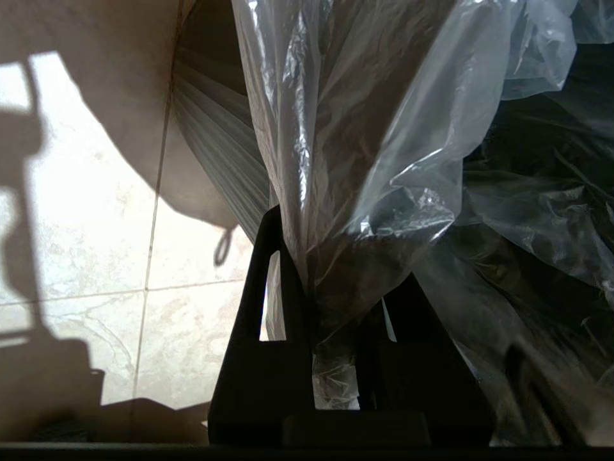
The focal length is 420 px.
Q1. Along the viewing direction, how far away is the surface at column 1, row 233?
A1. I'd say 37.7 cm.

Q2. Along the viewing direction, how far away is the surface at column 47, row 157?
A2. I'd say 36.9 cm.

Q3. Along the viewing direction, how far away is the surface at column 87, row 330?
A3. I'd say 47.7 cm.

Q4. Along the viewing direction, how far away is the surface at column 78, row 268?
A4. I'd say 43.5 cm.

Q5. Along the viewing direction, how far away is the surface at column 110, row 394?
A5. I'd say 54.2 cm.

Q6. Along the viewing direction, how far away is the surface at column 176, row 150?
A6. I'd say 43.6 cm.

